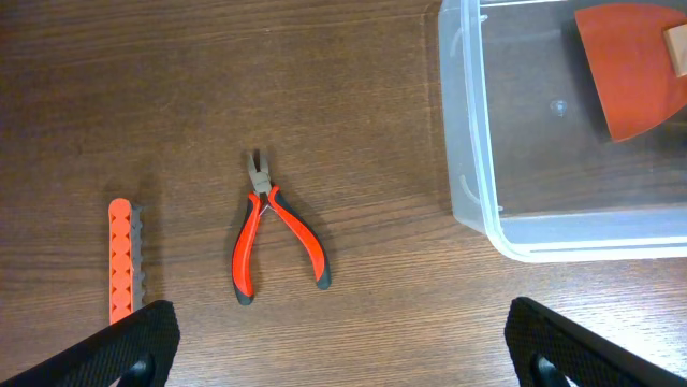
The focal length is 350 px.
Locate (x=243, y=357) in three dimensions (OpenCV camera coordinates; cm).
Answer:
(-7.7, 12.3, 26.2)

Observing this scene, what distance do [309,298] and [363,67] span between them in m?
0.18

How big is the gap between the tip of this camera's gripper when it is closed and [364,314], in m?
0.17

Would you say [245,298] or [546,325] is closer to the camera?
[546,325]

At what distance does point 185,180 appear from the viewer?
266 millimetres

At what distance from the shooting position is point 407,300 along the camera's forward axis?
26.0 cm

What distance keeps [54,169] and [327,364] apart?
0.26m

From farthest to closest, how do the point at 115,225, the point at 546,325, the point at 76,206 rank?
the point at 76,206 > the point at 115,225 > the point at 546,325

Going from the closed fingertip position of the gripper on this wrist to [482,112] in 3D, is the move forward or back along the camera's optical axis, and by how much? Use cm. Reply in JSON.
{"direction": "forward", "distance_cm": 6.7}

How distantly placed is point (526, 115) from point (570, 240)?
0.10m

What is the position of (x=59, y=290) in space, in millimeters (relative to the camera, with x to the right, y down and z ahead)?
(-221, 75, 266)

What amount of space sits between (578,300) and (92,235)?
1.219 ft

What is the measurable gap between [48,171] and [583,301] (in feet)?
1.38

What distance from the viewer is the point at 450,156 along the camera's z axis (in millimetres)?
257

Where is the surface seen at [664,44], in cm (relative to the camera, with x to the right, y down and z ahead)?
(22.5, -10.5, 24.3)

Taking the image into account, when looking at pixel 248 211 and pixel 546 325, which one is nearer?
pixel 546 325

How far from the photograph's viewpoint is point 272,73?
26.6 cm

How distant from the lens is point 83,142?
0.880 ft

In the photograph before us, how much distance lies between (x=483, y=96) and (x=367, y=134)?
0.11 meters

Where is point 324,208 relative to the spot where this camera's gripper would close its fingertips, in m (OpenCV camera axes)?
(-0.014, -0.023, 0.168)

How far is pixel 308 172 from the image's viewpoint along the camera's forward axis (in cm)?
26.4

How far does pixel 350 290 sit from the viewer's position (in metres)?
0.26

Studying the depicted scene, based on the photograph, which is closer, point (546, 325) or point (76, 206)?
point (546, 325)

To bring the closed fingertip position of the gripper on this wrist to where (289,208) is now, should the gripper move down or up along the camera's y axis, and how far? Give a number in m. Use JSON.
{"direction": "up", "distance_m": 0.023}

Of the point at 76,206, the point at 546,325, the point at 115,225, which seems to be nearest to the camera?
the point at 546,325

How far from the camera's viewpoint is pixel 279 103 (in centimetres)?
26.5

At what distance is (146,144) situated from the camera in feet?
0.88
